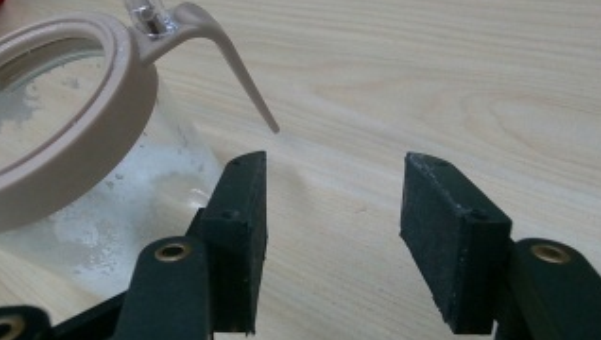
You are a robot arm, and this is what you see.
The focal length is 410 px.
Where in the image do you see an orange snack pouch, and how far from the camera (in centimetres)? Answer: Orange snack pouch not visible.
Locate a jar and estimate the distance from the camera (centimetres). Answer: (x=42, y=148), 10.4 centimeters
